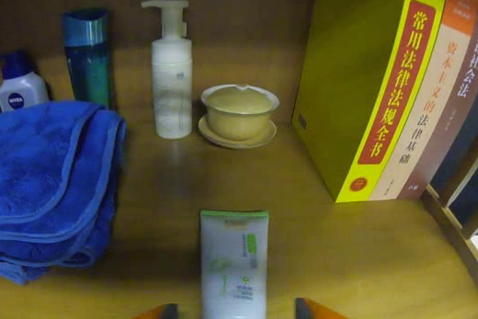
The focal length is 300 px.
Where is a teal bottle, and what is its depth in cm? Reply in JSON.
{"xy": [88, 54], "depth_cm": 25.9}
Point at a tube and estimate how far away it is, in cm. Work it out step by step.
Pixel: (233, 287)
Edges: (202, 291), (266, 291)
Apparent span = 266 − 202 = 64 px
Actual span ≈ 4.0 cm
Distance = focal length × actual span / apparent span = 300 × 4.0 / 64 = 18.8 cm
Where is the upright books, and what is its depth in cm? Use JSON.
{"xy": [392, 79], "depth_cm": 18.9}
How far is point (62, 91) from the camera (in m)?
0.319
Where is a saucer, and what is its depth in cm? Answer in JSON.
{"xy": [248, 143], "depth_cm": 33.2}
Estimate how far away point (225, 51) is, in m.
0.319
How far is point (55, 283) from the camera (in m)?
0.186
